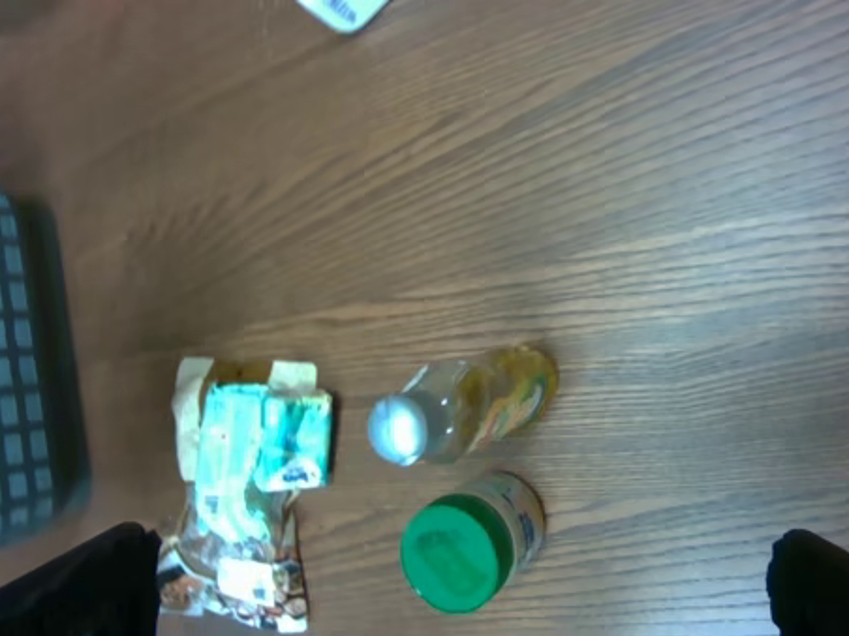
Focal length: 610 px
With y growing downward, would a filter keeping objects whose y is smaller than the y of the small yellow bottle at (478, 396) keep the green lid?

no

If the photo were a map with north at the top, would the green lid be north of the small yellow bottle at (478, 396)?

no

